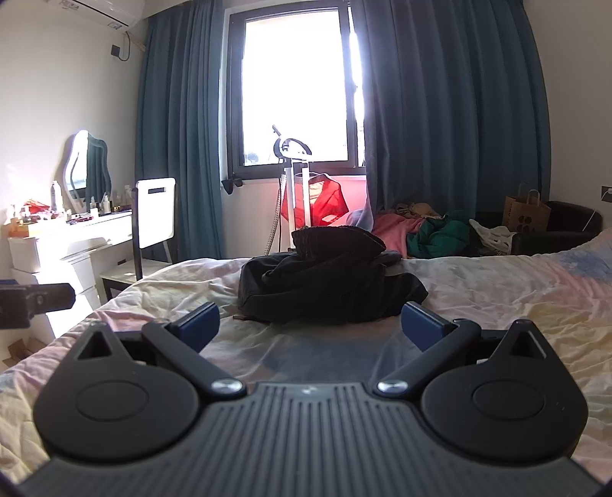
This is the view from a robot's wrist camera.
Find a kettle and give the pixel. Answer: can't see any kettle
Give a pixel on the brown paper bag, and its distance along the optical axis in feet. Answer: (x=526, y=213), 5ft
